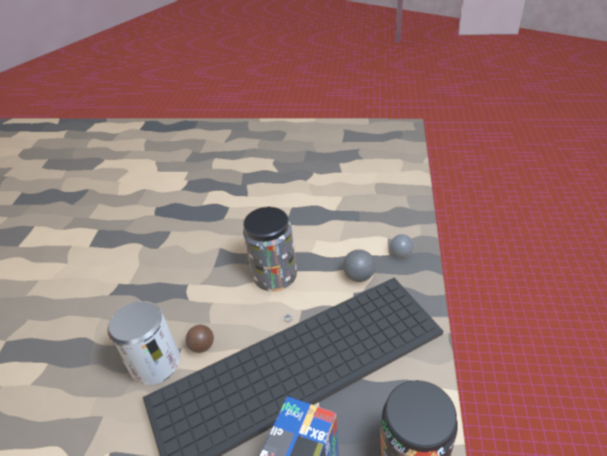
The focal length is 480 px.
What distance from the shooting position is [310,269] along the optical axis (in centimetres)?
87.0

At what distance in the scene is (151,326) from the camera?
0.66 metres

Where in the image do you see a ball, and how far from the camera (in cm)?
[359, 265], 80.0 cm

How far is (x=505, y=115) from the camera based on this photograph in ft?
8.30

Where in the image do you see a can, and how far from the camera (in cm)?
[144, 342], 65.5 cm

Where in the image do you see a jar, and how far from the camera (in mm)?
(270, 248), 763 mm

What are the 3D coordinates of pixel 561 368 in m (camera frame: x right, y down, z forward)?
(0.777, 0.423, 1.425)

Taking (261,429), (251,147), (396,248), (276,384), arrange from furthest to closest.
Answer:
(251,147) → (396,248) → (276,384) → (261,429)

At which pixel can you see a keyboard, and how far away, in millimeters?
(284, 368), 704 millimeters

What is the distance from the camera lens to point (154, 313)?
680 millimetres

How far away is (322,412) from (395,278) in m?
0.33

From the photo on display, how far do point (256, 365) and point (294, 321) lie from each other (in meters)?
0.10

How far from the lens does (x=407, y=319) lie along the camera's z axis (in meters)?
0.75

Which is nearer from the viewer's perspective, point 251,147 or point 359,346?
point 359,346

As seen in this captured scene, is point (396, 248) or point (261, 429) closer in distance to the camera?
point (261, 429)

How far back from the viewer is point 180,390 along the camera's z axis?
693 millimetres

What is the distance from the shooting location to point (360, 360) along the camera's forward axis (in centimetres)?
70.3

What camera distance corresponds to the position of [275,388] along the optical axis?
682 mm

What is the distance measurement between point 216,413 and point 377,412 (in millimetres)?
220

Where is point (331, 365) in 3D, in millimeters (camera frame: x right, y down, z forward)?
(42, 201, 704)

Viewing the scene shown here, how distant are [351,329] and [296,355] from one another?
0.10m
